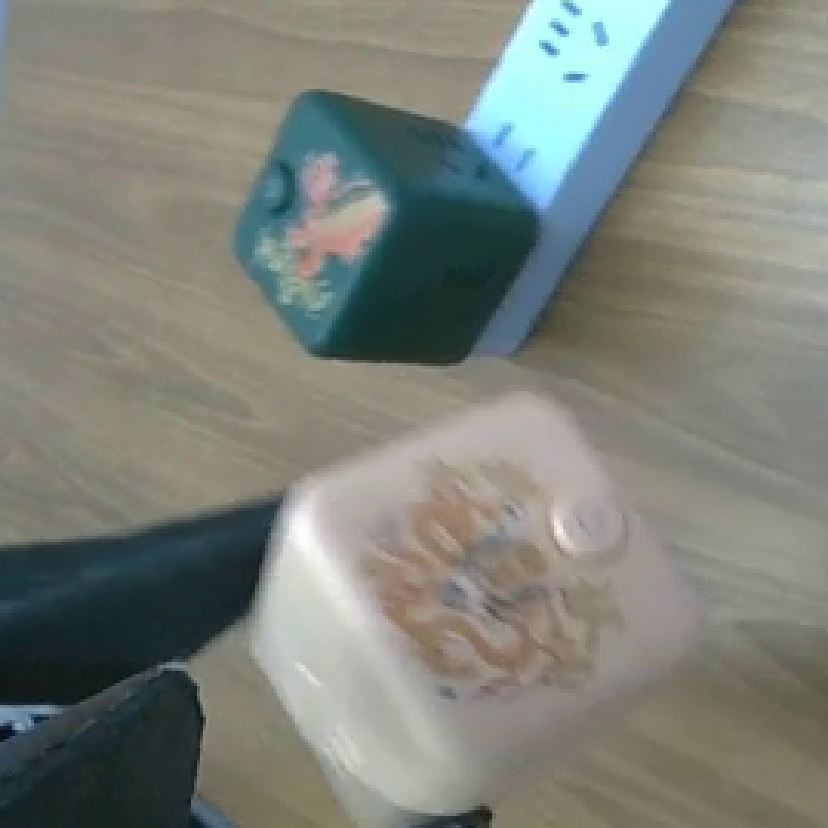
Operator: First claim: the green cube located at <383, 235> is not nearer the camera than the tan cube located at <466, 595>. Second claim: the tan cube located at <466, 595> is not nearer the camera than the green cube located at <383, 235>. Which is accurate, the second claim or the first claim?
Robot: the first claim
Operator: If the image is revealed gradually from the bottom up, which of the tan cube located at <466, 595> or the green cube located at <383, 235> appears last?
Robot: the green cube
Operator: If the image is covered over from the top downward, is the tan cube located at <466, 595> hidden before the green cube located at <383, 235>?
Robot: no
Operator: Is it true that the green cube located at <383, 235> is closer to the camera than the tan cube located at <466, 595>?
Robot: no
